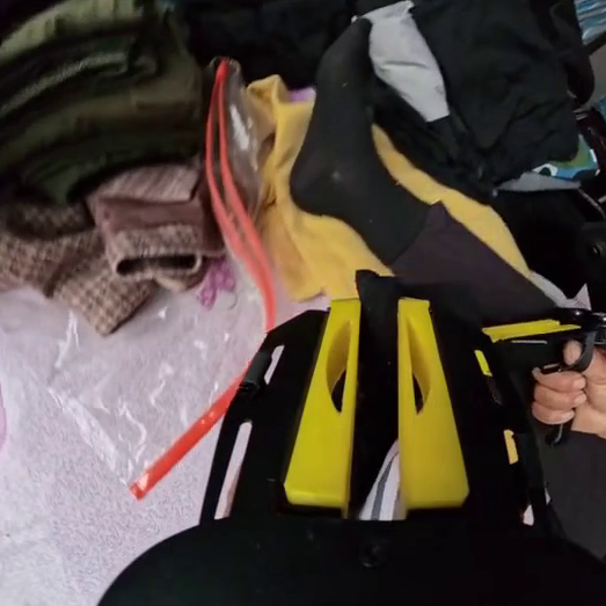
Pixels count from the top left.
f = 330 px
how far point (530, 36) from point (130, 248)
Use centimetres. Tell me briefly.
The Euclidean distance from point (530, 36) to point (130, 248) measures 88.1 cm.
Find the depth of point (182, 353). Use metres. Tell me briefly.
Point (182, 353) has a depth from the camera of 0.359 m.
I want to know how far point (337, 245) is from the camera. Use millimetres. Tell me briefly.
Point (337, 245) is at a depth of 447 mm.
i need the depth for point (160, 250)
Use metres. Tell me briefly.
From where the picture was taken, point (160, 250) is about 0.294 m away.
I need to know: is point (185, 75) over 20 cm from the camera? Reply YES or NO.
YES
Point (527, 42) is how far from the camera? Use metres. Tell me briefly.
The camera is separated from point (527, 42) by 0.478 m.
